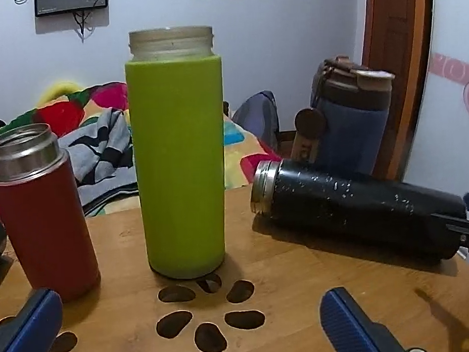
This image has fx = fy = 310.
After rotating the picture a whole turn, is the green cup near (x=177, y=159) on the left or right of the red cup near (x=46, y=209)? right
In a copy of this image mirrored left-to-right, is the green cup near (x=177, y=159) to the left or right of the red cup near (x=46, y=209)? left
